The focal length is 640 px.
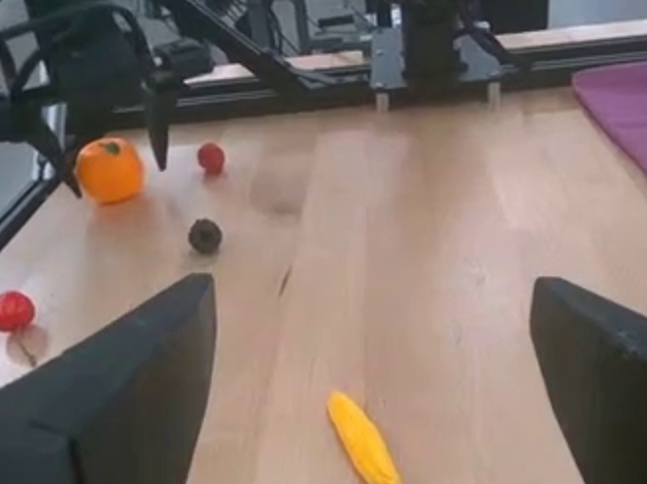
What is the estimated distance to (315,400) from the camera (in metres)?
0.327

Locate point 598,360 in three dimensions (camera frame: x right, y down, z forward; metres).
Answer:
(0.037, 0.016, 0.088)

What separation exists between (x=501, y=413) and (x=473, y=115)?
1.177 feet

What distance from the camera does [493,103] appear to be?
24.10 inches

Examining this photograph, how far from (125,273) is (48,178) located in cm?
20.8

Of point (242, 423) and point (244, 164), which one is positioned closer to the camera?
point (242, 423)

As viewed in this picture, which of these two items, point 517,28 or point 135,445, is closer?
point 135,445

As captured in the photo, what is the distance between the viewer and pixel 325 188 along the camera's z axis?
513mm

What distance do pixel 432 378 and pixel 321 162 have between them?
27.2cm

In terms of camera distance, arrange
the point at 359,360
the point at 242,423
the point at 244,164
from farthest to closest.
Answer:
the point at 244,164
the point at 359,360
the point at 242,423

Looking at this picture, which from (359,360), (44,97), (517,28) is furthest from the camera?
(517,28)

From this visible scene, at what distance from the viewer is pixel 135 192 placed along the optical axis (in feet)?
1.766

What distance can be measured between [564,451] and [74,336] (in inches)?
11.18

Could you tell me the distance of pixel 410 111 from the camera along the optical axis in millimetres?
622

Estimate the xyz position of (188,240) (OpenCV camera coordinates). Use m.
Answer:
(-0.095, -0.002, 0.454)

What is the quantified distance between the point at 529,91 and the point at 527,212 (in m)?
0.229

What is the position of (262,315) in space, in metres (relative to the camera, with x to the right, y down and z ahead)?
(-0.037, 0.044, 0.390)

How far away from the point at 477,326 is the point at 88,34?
328 millimetres

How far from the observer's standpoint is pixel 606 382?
8.6 cm

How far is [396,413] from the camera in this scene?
0.313 m

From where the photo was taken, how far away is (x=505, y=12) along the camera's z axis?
232.1 centimetres

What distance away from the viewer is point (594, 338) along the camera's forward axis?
0.088 meters

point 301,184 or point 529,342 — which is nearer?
point 529,342
